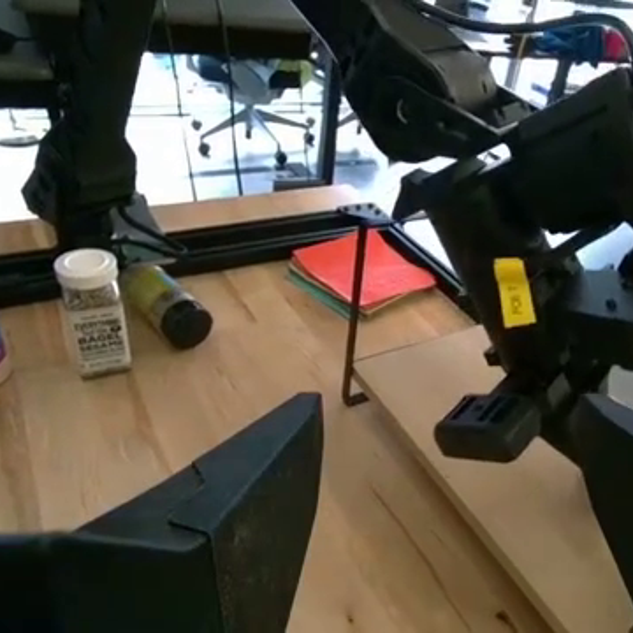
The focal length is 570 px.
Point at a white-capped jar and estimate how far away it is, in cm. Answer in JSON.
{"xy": [85, 269], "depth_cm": 44.8}
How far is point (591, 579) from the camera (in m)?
0.362
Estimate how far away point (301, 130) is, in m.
3.181
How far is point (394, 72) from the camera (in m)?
0.299
